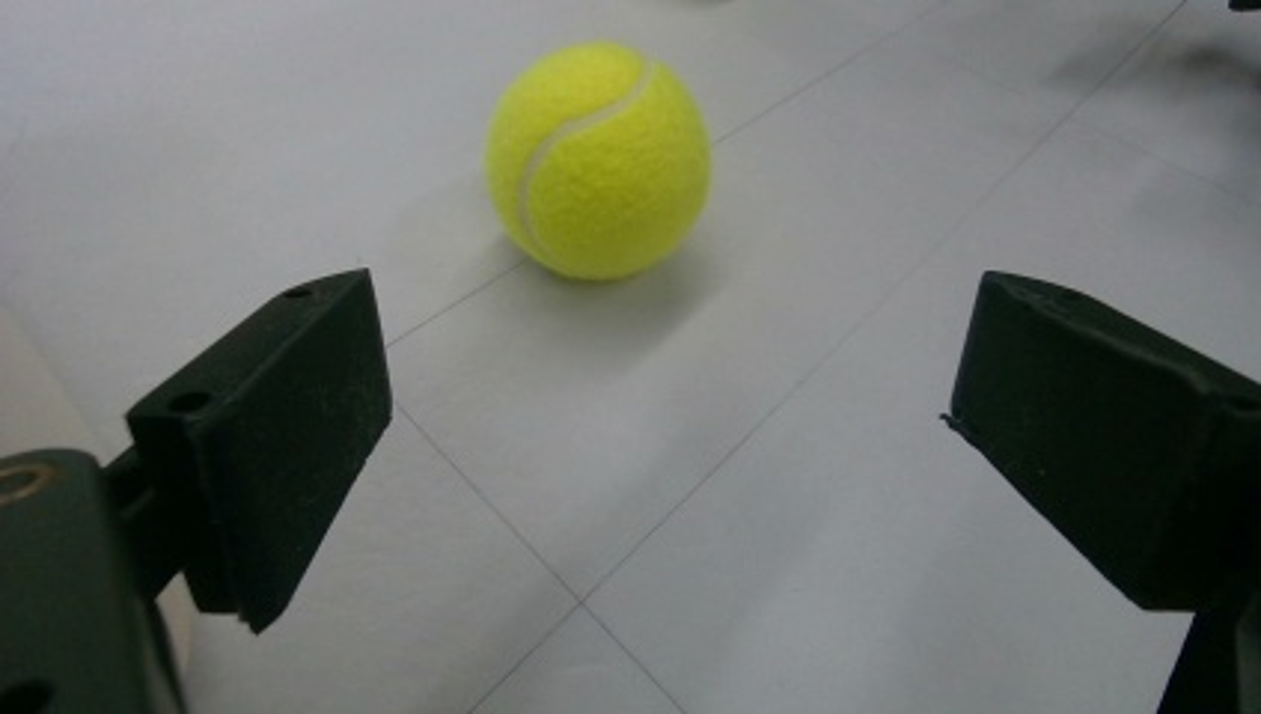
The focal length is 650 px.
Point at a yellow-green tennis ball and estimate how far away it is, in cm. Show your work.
Pixel: (596, 150)
Endpoints: (575, 49), (620, 274)
Size in the image = √((620 − 575)² + (274 − 49)²) = 229 px
Actual size ≈ 6.1 cm
Distance = focal length × actual size / size in the image = 650 × 6.1 / 229 = 17.3 cm
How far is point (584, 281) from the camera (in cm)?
20.9
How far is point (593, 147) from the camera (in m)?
0.162
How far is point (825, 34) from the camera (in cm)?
32.4
